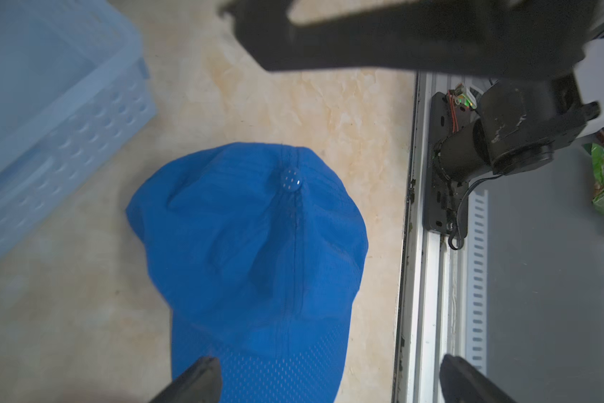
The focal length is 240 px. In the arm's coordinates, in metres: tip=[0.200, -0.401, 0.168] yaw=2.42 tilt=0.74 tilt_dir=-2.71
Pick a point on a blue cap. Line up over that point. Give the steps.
Blue cap: at (247, 222)
Where the gripper would land: (271, 313)
Gap right in the picture ≈ -0.029 m
Gap up in the picture ≈ 0.065 m
Picture right, in the arm's axes = (cos(yaw), sin(yaw)) = (cos(2.42), sin(2.42)) = (-0.751, 0.661)
Picture up, in the arm's axes = (-sin(yaw), cos(yaw)) = (-0.661, -0.751)
Move = gap right × picture right + gap up × picture up = -0.029 × (-0.751, 0.661) + 0.065 × (-0.661, -0.751) = (-0.021, -0.068) m
Target = tip + move = (0.200, -0.401) + (-0.021, -0.068) = (0.179, -0.469) m
Distance to move = √((-0.021)² + (-0.068)²) = 0.071 m
Already lined up (within 0.02 m)? 0.071 ≥ 0.02, so no
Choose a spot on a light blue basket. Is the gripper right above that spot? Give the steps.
Light blue basket: at (63, 102)
Where the gripper would land: (271, 313)
Gap right in the picture ≈ -0.133 m
Gap up in the picture ≈ 0.125 m
Picture right, in the arm's axes = (cos(yaw), sin(yaw)) = (cos(2.42), sin(2.42)) = (-0.751, 0.661)
Picture up, in the arm's axes = (-sin(yaw), cos(yaw)) = (-0.661, -0.751)
Move = gap right × picture right + gap up × picture up = -0.133 × (-0.751, 0.661) + 0.125 × (-0.661, -0.751) = (0.017, -0.182) m
Target = tip + move = (0.200, -0.401) + (0.017, -0.182) = (0.217, -0.583) m
Distance to move = √(0.017² + (-0.182)²) = 0.183 m
Lined up (within 0.02 m)? 0.183 ≥ 0.02, so no
